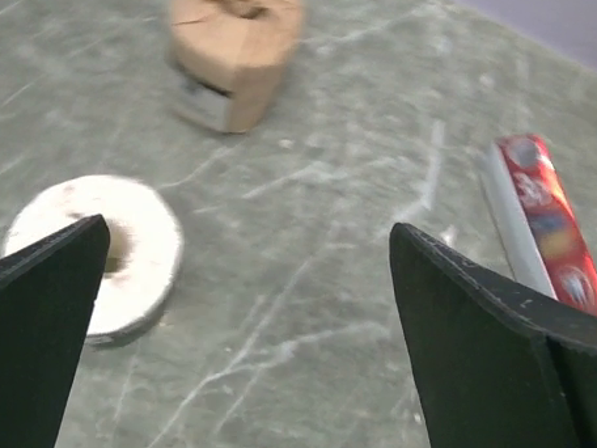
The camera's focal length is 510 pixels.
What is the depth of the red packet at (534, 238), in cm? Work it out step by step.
Real size ~ 6.8 cm
Endpoints: (506, 250), (575, 222)
Apparent size = sqrt((575 - 506)**2 + (250 - 222)**2) = 74 px
Depth = focal length * real size / apparent size = 510 * 6.8 / 74 = 46.9 cm
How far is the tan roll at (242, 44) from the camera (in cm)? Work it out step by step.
Real size ~ 8.8 cm
Endpoints: (172, 27), (290, 56)
Apparent size = sqrt((290 - 172)**2 + (56 - 27)**2) = 122 px
Depth = focal length * real size / apparent size = 510 * 8.8 / 122 = 36.8 cm
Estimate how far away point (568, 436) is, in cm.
6.3
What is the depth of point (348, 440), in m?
0.393
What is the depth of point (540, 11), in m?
0.581
